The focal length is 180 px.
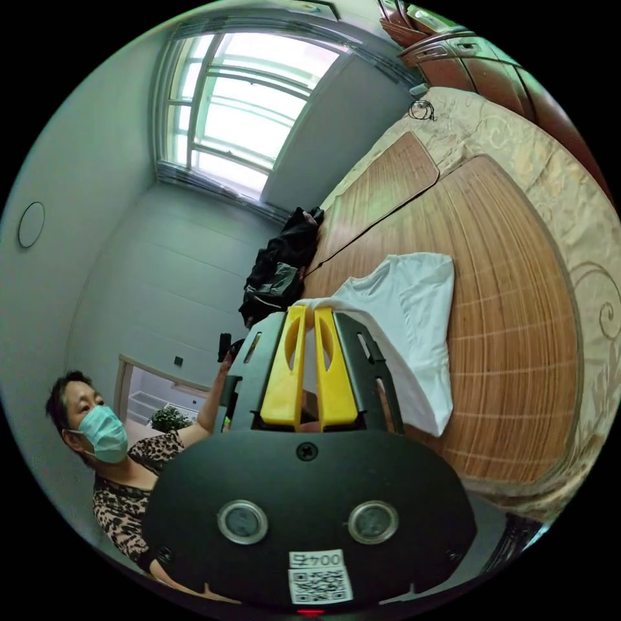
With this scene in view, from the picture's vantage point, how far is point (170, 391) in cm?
403.4

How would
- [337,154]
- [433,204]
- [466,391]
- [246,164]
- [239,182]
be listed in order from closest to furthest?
[466,391]
[433,204]
[337,154]
[246,164]
[239,182]

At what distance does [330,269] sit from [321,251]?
29.9 cm

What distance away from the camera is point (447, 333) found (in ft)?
1.134

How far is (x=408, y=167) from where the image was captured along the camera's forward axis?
0.625 m

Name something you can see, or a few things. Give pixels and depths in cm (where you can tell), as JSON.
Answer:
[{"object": "t-shirt", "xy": [415, 310], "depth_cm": 44.4}, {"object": "person", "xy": [110, 465]}]

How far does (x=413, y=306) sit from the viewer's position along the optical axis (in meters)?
0.457

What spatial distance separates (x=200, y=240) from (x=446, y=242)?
316.1 cm

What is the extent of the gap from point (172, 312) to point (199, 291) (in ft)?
1.681

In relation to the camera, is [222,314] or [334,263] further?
[222,314]

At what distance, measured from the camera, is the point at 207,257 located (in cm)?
248.6

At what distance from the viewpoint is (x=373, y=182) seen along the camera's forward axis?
0.893 metres

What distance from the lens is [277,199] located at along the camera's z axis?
8.653ft

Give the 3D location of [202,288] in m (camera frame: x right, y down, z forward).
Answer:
(-1.660, -0.385, 2.400)

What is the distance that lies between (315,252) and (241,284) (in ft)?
5.716

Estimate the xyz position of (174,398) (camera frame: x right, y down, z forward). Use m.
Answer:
(-4.101, 2.502, 4.090)

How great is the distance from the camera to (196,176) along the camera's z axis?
217.2 cm

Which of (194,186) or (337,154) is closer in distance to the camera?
(337,154)
